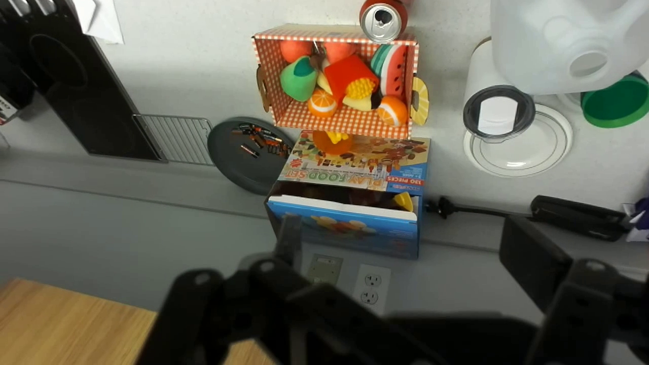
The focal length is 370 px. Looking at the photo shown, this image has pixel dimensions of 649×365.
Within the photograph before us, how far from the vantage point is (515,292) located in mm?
725

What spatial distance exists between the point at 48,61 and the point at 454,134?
3.355 feet

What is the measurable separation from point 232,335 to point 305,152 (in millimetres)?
693

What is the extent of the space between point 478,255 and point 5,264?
4.041 feet

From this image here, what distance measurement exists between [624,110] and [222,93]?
0.757 meters

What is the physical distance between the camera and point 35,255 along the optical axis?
1.030m

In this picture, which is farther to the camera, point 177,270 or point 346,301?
point 177,270

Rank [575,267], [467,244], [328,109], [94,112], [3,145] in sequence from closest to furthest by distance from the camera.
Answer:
[575,267] → [328,109] → [467,244] → [94,112] → [3,145]

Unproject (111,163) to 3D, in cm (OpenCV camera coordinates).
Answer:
(-70.7, -6.7, 122.9)

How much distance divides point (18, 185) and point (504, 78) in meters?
1.506

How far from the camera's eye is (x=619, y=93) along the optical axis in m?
0.521

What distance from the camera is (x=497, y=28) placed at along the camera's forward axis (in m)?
0.434

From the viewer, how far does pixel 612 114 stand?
539mm

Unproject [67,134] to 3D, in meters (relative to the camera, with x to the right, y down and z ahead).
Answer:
(-0.832, -0.158, 1.197)

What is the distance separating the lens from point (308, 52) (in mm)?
657

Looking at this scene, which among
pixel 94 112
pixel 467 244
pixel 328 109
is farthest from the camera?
pixel 94 112

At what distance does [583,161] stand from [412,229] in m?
0.371

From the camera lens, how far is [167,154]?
3.619ft

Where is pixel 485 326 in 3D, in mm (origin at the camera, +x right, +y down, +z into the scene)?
(40, 35, 92)

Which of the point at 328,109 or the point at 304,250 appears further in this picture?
the point at 304,250

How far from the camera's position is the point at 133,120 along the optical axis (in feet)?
3.398

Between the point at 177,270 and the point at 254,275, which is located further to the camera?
the point at 177,270

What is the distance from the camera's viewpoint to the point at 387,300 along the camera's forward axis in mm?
751
